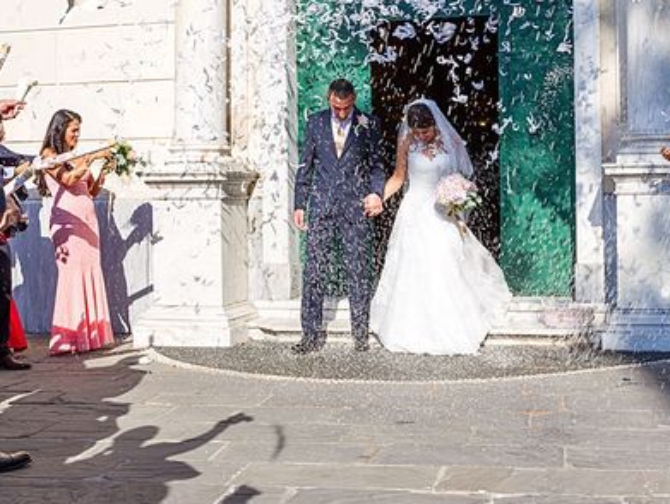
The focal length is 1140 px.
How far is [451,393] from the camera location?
280 inches

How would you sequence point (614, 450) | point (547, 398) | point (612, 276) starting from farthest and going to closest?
point (612, 276) > point (547, 398) > point (614, 450)

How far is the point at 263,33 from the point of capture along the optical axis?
406 inches

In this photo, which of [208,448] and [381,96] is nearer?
[208,448]

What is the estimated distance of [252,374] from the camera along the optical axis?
26.0 feet

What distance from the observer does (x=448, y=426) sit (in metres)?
6.01

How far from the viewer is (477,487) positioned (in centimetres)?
466

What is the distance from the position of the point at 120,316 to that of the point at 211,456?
5.64 metres

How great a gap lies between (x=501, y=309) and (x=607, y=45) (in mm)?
2413

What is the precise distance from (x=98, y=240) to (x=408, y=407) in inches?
164

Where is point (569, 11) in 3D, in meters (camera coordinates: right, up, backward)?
(2.07, 2.12, -9.82)

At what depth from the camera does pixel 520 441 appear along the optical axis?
557 centimetres

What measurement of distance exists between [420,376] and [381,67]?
12.8 ft

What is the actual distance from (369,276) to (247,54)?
250 centimetres

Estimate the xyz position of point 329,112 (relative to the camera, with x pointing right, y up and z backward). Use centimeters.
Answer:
(-4, 113, -914)

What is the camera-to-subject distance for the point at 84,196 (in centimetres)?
975

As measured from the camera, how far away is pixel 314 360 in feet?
28.2

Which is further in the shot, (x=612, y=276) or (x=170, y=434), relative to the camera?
(x=612, y=276)

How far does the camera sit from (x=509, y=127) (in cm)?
1021

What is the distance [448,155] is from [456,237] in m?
0.72

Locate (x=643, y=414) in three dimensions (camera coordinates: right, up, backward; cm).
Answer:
(170, -89, -620)

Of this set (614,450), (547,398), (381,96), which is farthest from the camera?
(381,96)
